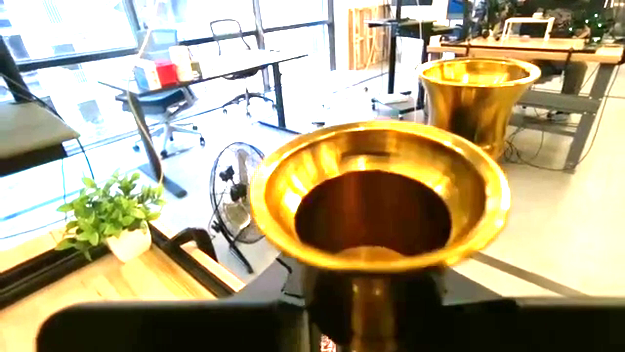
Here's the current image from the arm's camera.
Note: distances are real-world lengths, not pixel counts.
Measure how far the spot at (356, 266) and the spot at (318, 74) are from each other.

5.54 meters

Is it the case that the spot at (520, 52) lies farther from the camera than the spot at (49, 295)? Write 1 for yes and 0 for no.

1

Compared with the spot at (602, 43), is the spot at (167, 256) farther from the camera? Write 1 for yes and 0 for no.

0

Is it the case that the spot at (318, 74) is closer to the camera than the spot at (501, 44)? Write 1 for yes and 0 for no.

0

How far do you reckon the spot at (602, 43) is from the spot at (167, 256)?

3.01 meters

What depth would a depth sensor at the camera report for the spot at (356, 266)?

0.05 meters

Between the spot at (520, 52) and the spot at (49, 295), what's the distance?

2.76 meters

